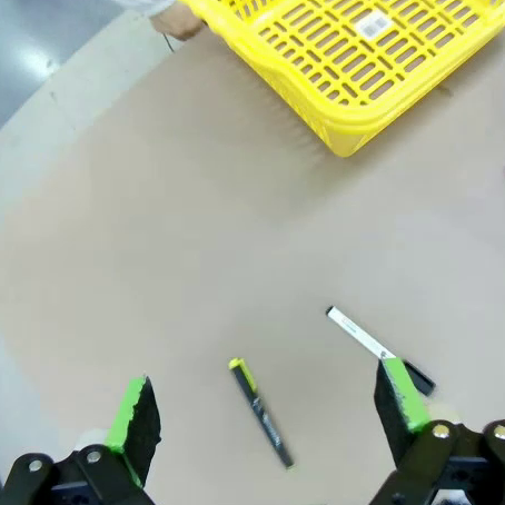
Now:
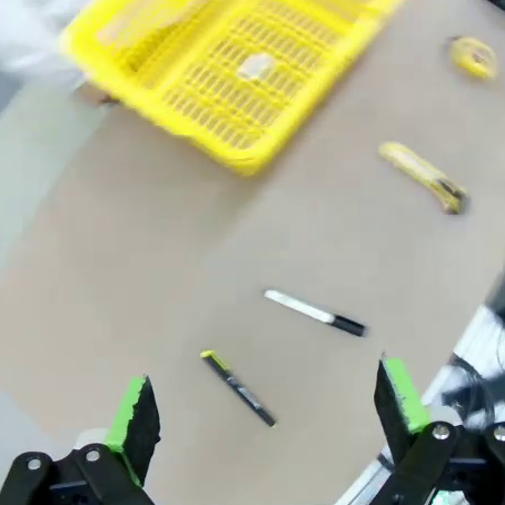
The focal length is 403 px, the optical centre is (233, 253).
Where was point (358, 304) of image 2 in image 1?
[434, 353]
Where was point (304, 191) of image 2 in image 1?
[404, 194]
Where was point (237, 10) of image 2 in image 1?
out of view
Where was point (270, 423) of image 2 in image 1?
[288, 463]
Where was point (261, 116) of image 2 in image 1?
[372, 87]
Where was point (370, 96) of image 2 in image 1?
out of view
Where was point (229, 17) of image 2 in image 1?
out of view
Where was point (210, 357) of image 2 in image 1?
[239, 368]
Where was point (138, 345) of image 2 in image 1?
[155, 330]
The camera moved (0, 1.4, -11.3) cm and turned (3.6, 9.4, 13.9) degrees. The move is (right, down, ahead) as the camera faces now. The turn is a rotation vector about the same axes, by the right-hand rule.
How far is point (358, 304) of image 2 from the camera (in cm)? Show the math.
Match in image 1: (434, 353)
Lens distortion: too large to triangulate
Depth by eye: about 49.4 cm
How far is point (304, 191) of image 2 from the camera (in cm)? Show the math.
Match in image 1: (404, 194)
Lens distortion: too large to triangulate
Depth by eye: about 51.2 cm
